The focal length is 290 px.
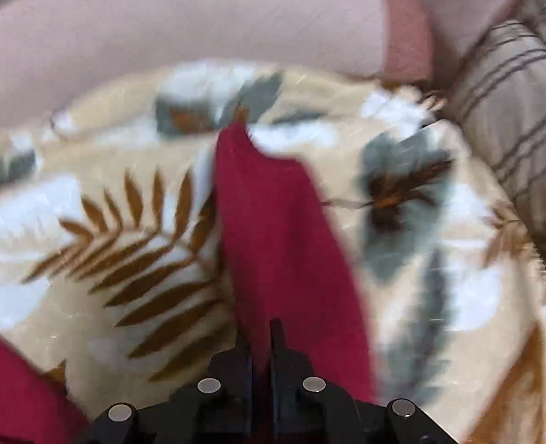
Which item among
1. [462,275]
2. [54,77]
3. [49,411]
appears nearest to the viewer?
[49,411]

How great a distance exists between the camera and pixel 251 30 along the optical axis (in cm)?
22.9

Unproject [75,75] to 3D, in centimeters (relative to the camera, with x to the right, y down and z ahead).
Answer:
(-18.7, -15.2, 20.7)

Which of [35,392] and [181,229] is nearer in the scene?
[35,392]

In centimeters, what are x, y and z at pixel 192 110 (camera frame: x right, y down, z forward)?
(-7.0, -10.2, 23.8)

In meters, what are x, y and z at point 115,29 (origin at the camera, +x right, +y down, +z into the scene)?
(-0.143, -0.191, 0.197)

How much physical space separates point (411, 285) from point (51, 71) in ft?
1.18

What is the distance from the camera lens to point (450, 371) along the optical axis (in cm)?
13.2

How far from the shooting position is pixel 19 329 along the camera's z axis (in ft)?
0.40

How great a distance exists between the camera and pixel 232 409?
65mm

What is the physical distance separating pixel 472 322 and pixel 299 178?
154 mm

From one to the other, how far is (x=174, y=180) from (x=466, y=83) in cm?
34.3

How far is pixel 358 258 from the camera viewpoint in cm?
16.1

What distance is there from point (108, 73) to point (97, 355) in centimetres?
24.5

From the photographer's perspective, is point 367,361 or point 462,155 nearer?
point 367,361

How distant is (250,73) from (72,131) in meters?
0.17

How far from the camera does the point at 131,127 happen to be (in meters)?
0.23

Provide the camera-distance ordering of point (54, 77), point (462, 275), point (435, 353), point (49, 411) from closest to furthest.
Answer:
point (49, 411)
point (435, 353)
point (462, 275)
point (54, 77)

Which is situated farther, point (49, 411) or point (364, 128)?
point (364, 128)

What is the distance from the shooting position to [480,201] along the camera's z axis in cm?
22.2

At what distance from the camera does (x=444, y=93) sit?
0.30 metres

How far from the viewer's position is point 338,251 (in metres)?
0.15

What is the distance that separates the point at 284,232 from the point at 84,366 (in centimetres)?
13.5
